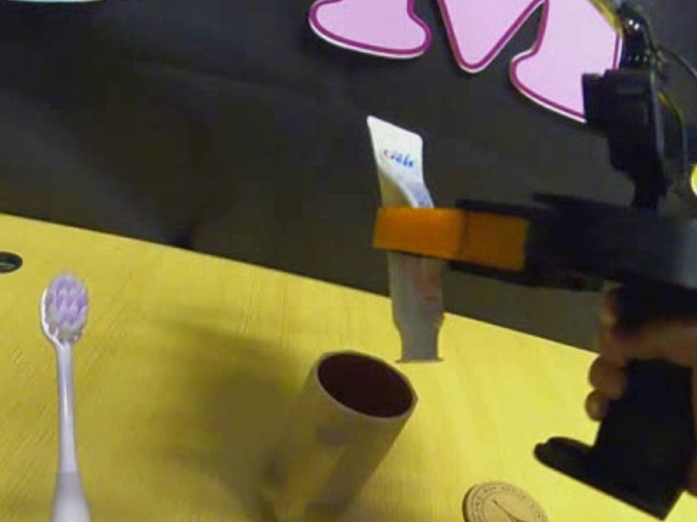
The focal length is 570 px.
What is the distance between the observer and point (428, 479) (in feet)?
1.46

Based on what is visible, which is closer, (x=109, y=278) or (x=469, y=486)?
(x=469, y=486)

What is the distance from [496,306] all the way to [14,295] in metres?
0.59

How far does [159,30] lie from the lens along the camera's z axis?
0.50 meters

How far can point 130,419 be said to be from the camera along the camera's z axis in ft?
1.25

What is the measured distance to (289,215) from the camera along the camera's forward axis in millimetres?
648

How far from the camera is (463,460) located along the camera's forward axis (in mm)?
487

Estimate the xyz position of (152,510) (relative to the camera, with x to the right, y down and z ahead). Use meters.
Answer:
(-0.114, 0.182, 0.311)

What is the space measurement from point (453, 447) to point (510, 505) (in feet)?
0.28

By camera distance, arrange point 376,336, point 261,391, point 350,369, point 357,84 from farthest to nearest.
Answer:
1. point 376,336
2. point 357,84
3. point 261,391
4. point 350,369

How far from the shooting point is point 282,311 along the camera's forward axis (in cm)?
62.4

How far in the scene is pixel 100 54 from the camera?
0.50m

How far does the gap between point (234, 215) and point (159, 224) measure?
92 millimetres

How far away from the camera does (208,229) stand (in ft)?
2.14

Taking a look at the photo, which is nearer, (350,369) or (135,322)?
(350,369)

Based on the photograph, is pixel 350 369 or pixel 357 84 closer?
pixel 350 369

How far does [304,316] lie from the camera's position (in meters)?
0.63

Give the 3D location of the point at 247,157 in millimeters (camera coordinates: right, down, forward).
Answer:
(-104, -127, 599)

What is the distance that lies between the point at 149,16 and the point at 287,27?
0.13 meters

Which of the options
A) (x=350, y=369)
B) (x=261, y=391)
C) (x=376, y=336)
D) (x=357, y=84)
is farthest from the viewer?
(x=376, y=336)

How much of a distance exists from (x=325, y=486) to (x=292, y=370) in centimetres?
18.0

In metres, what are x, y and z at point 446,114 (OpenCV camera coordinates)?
(0.117, -0.171, 0.578)

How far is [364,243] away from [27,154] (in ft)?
1.35
